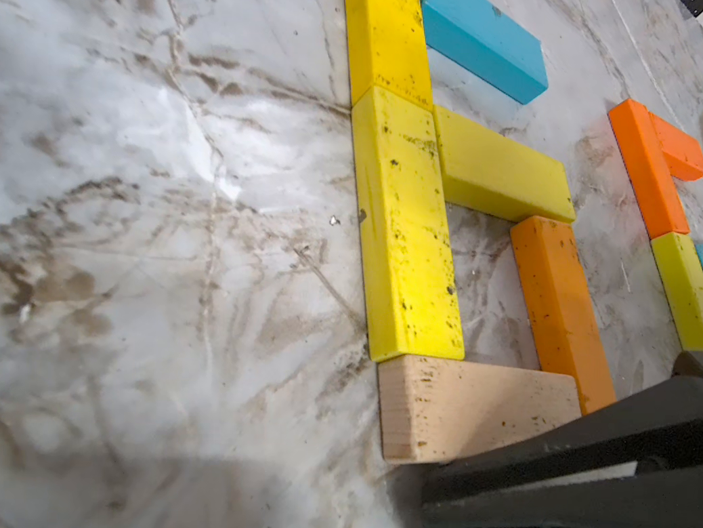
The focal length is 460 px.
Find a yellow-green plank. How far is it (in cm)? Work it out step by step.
Position in the image: (500, 175)
Edge pixels: (482, 212), (515, 141)
Apparent size = √((515 − 482)² + (212 − 141)²) = 78 px
Physical size ≈ 3.5 cm
Depth = focal length × physical size / apparent size = 460 × 3.5 / 78 = 20.6 cm
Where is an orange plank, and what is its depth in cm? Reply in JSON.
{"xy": [558, 310], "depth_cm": 19.0}
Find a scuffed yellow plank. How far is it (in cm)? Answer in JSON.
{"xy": [409, 226], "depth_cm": 14.8}
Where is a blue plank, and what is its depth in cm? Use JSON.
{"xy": [477, 26], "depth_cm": 21.0}
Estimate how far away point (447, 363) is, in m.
0.14
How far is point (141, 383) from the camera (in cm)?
10.6
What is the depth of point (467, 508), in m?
0.12
